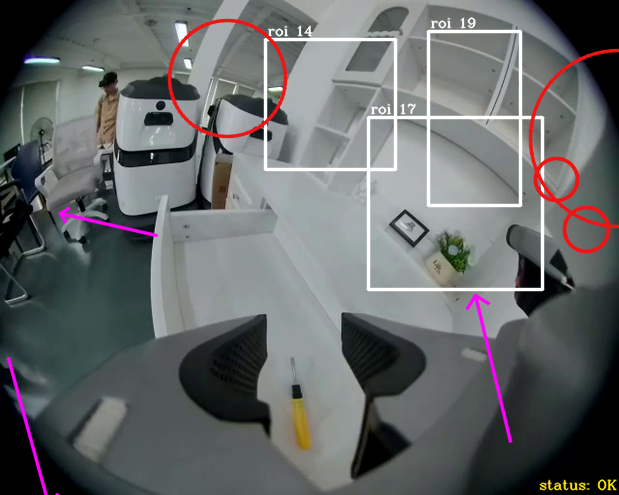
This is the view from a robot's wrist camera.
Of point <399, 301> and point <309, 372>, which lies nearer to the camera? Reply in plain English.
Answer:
Point <309, 372> is the nearer one.
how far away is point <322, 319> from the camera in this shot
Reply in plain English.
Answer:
Looks like 31 cm.
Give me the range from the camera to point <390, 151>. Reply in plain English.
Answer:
It's roughly 62 cm from the lens.
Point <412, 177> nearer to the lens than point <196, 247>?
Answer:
No.
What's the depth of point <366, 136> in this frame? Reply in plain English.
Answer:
I'd estimate 53 cm.
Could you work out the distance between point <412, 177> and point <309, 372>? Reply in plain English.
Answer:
83 cm
